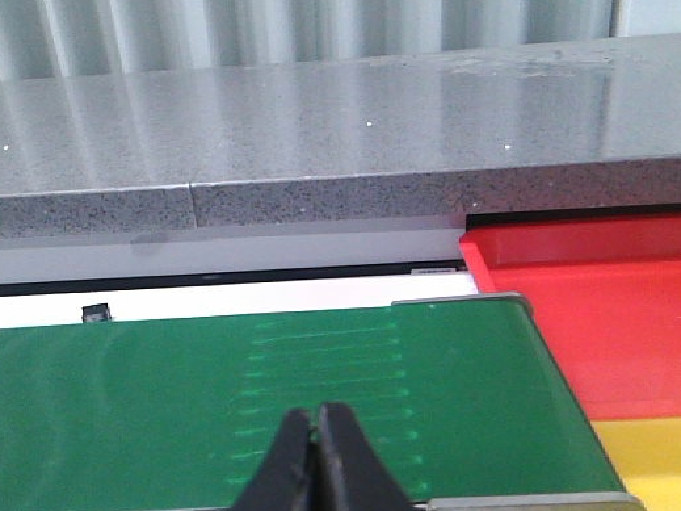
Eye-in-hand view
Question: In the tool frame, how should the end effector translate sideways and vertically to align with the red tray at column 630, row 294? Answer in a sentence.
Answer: It's 23.6 cm to the right and 11.3 cm down in the gripper's frame.

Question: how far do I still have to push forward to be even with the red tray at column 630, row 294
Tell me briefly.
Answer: Looks like 36.5 cm.

